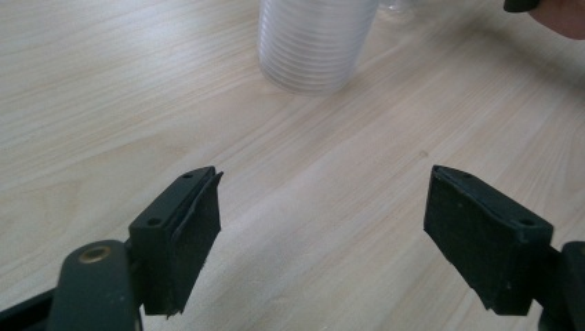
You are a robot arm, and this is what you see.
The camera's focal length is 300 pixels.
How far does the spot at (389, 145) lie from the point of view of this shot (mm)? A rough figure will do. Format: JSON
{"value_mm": 194}
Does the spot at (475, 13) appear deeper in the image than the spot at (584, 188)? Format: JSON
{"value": true}
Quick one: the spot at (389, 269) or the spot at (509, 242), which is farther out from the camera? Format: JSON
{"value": "spot at (389, 269)"}
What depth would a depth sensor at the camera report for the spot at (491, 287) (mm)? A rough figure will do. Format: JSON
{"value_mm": 71}
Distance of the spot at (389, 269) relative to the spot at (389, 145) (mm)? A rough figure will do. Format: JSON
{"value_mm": 79}
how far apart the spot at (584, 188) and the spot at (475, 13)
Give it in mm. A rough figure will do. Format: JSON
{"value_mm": 197}
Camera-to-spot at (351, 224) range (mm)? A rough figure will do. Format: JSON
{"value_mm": 162}
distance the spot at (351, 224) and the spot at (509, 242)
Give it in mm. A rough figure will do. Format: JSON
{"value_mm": 99}
